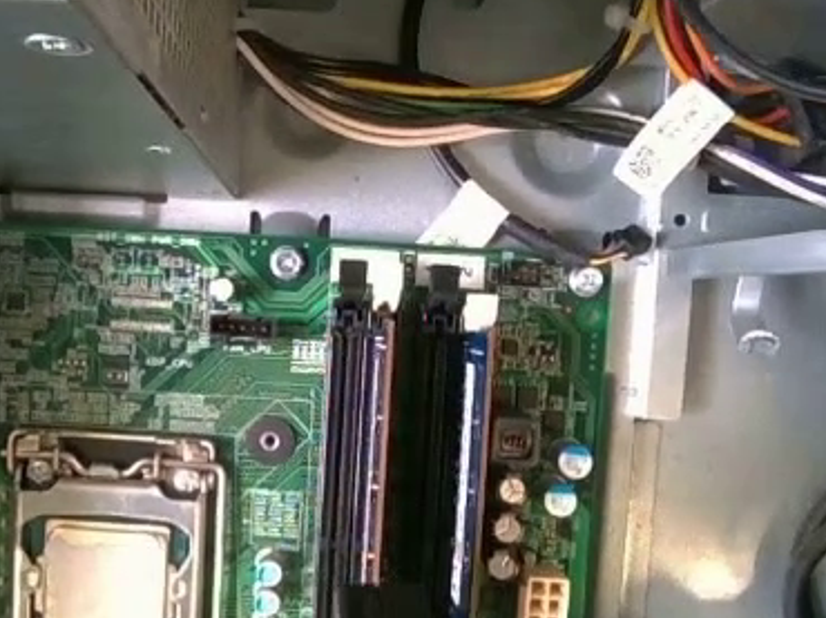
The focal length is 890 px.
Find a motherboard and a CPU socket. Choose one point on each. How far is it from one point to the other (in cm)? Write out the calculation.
Motherboard: pixel (12, 471), depth ≈ 21.3 cm
CPU socket: pixel (117, 509), depth ≈ 21.2 cm
Gap across the image ≈ 2.7 cm
Depth gap = 21.3 - 21.2 = 0.1 cm
Distance = sqrt(gap across the image^2 + depth gap^2) = sqrt(2.7^2 + 0.1^2) = 2.7 cm
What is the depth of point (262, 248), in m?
0.21
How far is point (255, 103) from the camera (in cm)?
22.1
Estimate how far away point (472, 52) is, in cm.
21.9
